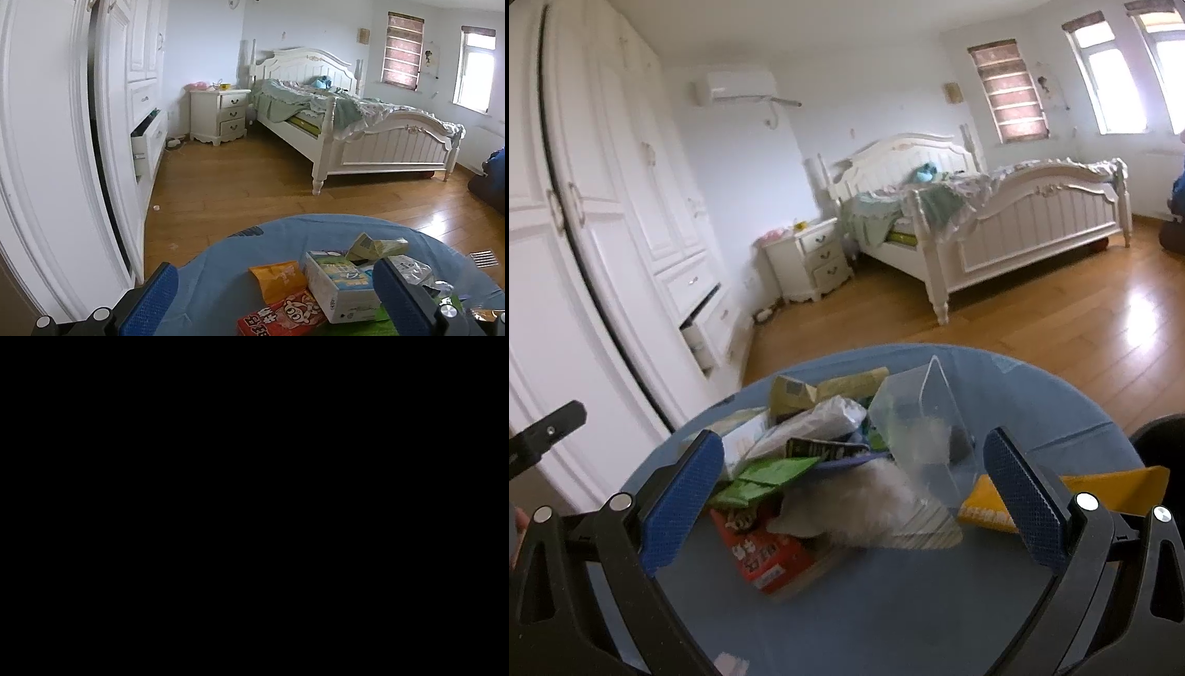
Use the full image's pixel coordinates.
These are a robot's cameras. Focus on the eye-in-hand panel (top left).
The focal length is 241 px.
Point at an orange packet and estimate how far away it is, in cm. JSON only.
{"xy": [277, 279], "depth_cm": 28.0}
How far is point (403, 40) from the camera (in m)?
3.129
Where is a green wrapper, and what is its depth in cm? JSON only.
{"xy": [356, 331], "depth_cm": 19.9}
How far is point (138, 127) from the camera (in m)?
1.067
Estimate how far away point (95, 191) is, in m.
0.512
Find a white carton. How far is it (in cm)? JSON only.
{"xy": [340, 284], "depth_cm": 20.5}
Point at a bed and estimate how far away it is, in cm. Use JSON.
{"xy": [359, 130], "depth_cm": 163.1}
